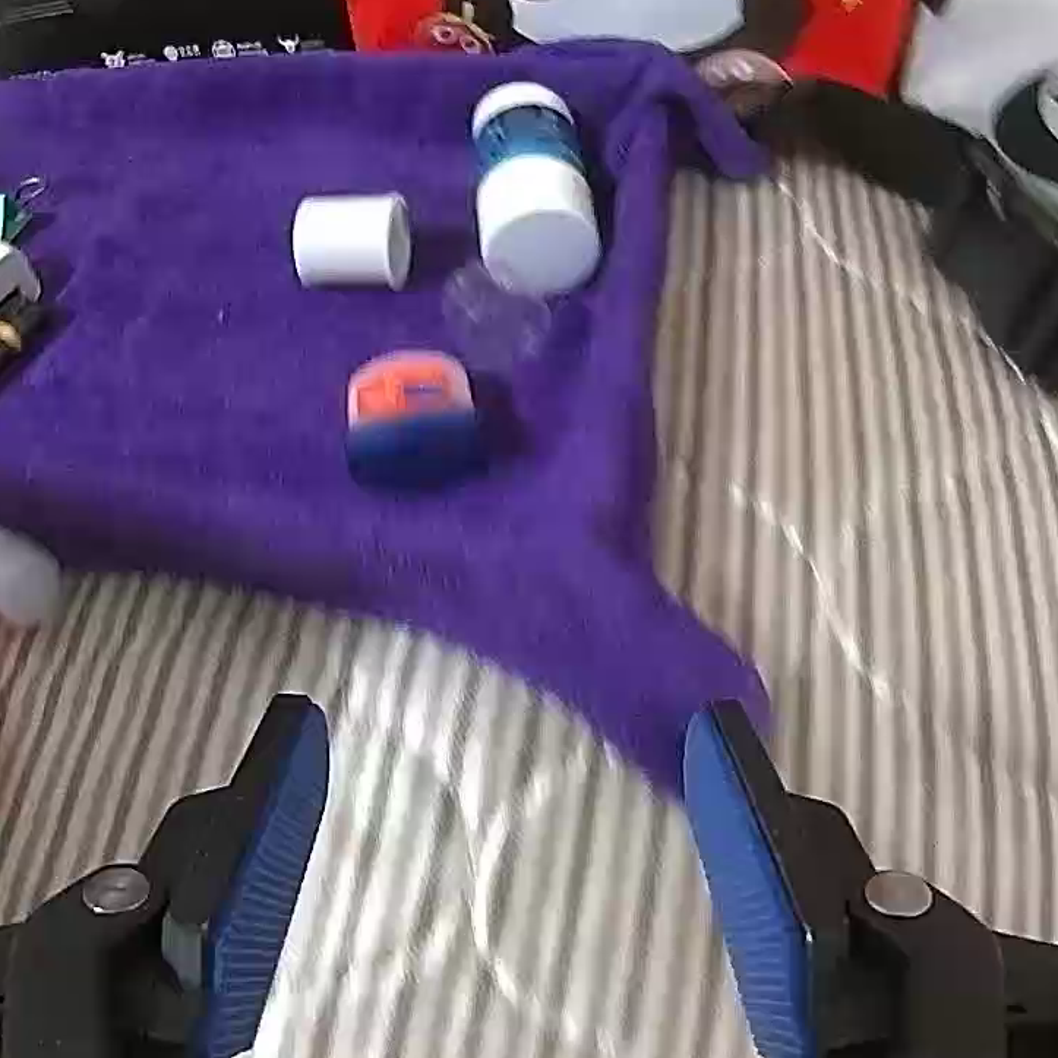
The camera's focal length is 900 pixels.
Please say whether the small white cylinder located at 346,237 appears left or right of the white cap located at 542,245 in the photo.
left
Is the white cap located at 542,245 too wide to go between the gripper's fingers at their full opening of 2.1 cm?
yes
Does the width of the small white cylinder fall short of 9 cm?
yes
